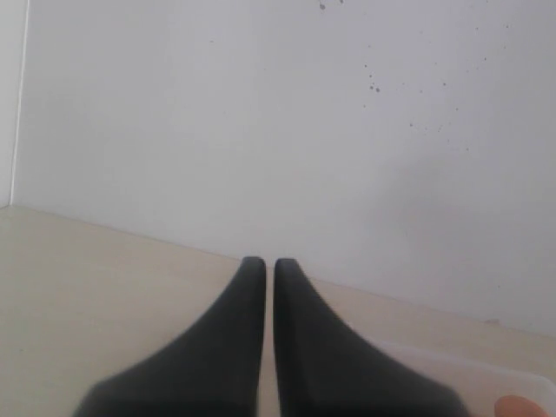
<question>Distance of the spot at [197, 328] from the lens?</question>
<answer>The spot at [197, 328] sits about 7.7cm away.</answer>
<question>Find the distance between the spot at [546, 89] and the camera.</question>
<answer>Depth: 58.7cm.</answer>
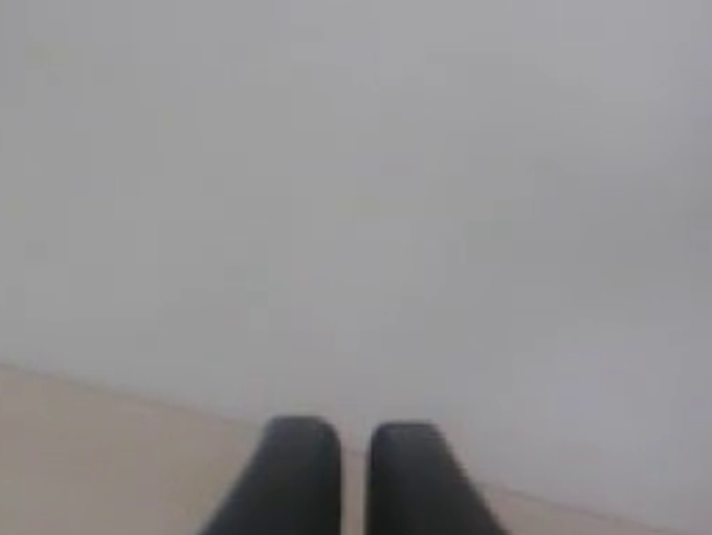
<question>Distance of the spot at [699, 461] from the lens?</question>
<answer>The spot at [699, 461] sits about 71.4cm away.</answer>
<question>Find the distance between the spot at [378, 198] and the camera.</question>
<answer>Depth: 68.6cm.</answer>
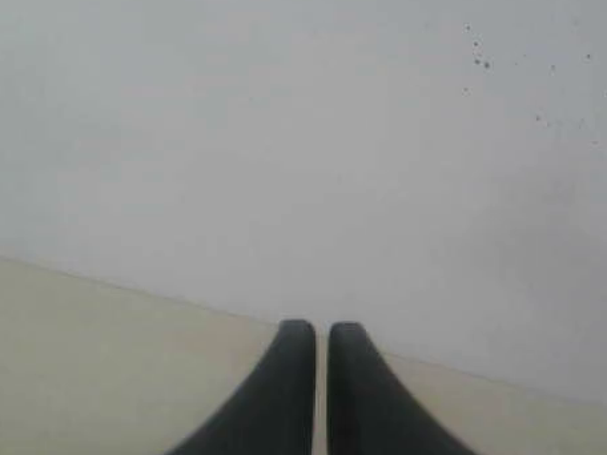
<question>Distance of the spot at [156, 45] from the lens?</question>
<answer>The spot at [156, 45] sits about 66.2cm away.</answer>
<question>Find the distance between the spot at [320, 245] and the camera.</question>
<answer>Depth: 69.9cm.</answer>
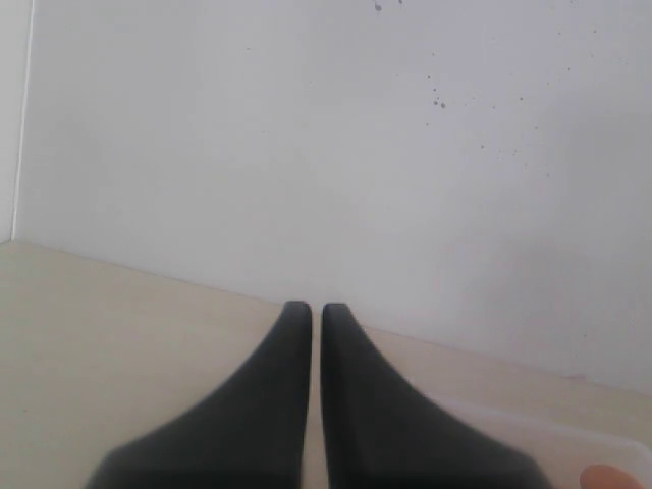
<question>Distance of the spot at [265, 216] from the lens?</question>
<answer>The spot at [265, 216] sits about 69.7cm away.</answer>
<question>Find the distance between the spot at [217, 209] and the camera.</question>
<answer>Depth: 70.2cm.</answer>
